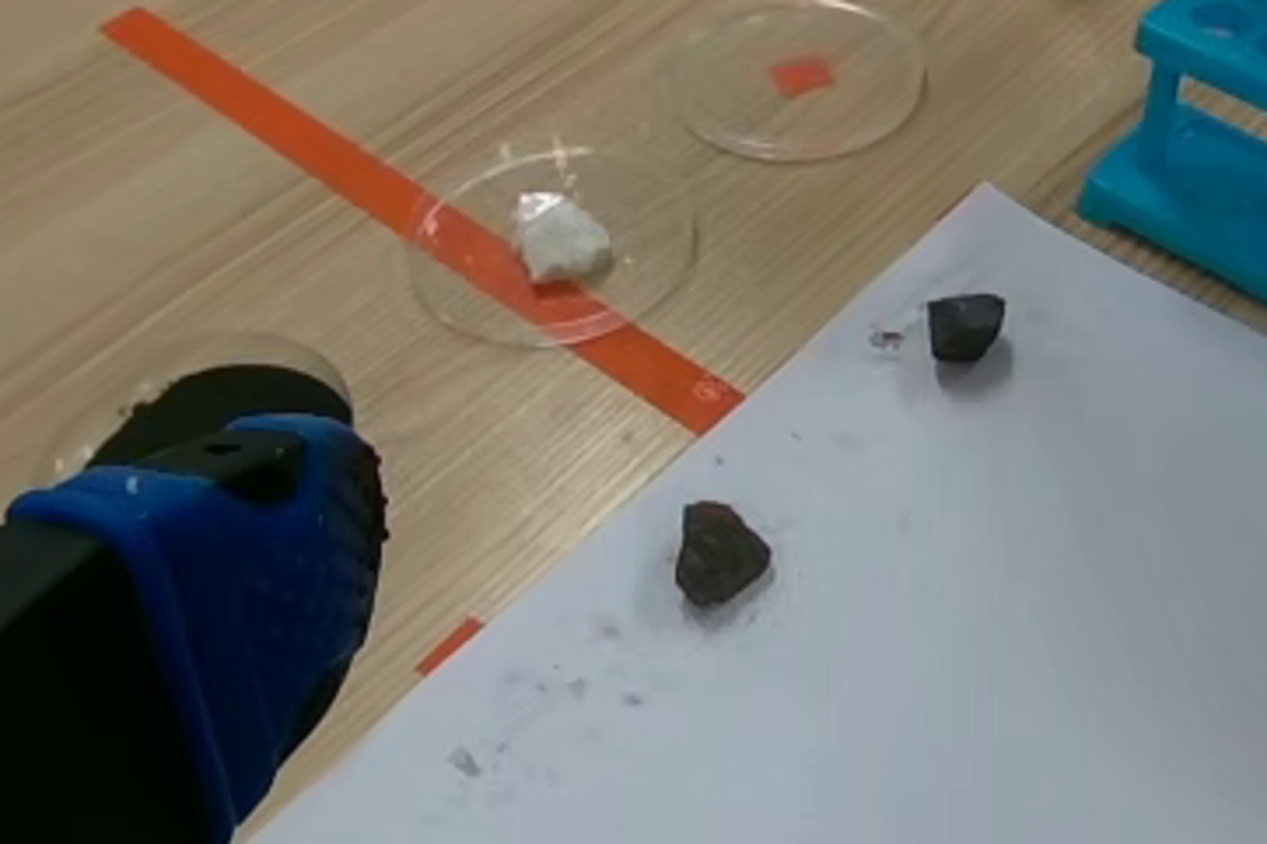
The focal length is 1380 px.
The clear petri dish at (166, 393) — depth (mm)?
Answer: 410 mm.
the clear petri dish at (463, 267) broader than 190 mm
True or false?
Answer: False.
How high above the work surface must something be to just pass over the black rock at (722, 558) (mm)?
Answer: 15 mm.
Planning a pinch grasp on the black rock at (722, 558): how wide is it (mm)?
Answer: 23 mm.
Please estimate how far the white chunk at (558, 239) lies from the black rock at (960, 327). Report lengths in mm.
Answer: 132 mm.
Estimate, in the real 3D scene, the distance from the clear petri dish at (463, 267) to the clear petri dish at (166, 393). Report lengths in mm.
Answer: 97 mm.
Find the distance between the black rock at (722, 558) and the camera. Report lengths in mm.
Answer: 355 mm.
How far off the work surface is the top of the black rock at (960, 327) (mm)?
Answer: 18 mm.
